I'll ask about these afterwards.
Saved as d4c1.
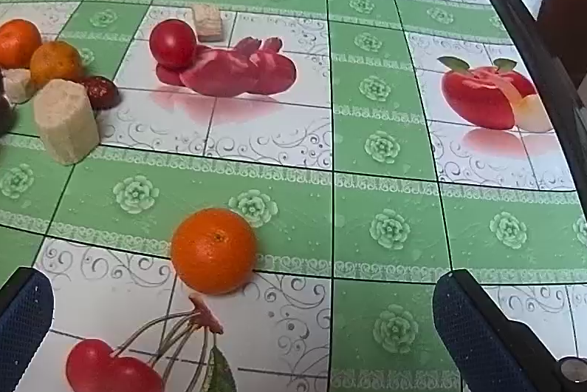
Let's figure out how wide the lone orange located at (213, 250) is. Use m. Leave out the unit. 0.034
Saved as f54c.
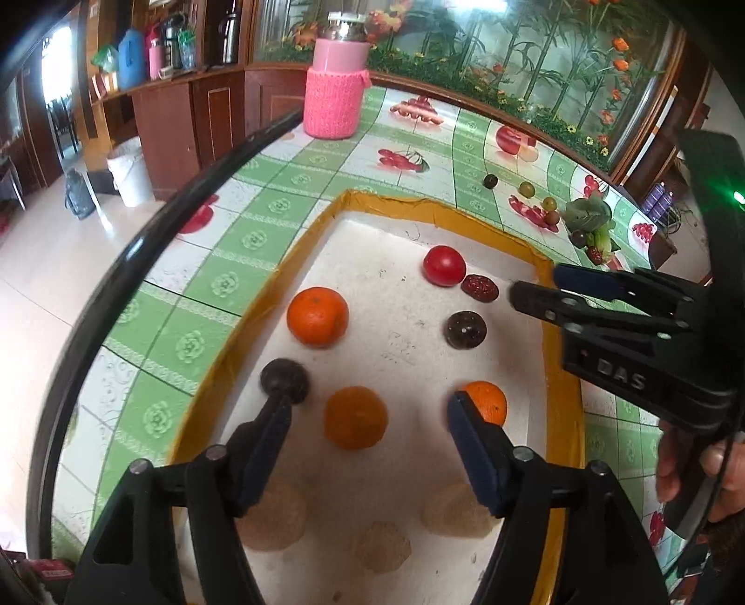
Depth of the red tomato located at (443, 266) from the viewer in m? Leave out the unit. 0.195
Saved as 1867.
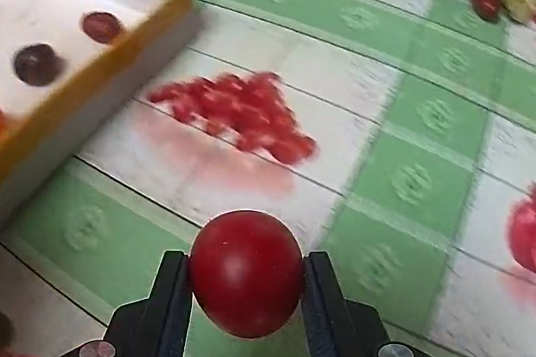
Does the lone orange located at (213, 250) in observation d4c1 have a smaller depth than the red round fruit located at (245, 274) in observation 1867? No.
